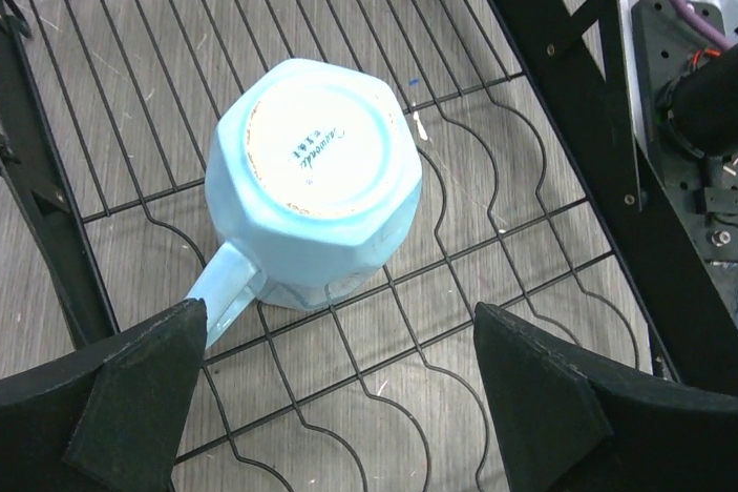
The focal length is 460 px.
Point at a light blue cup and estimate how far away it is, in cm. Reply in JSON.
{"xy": [314, 178], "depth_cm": 13.2}
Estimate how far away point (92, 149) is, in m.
0.25
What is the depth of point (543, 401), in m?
0.10
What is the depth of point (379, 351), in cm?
26.1
